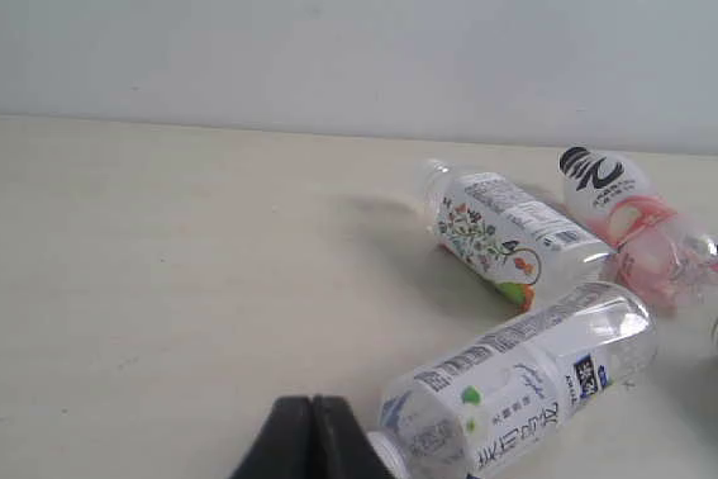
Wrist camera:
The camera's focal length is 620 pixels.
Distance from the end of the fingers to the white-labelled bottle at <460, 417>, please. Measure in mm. approximately 183 mm
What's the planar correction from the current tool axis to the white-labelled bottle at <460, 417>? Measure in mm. right by 67 mm and down by 90 mm
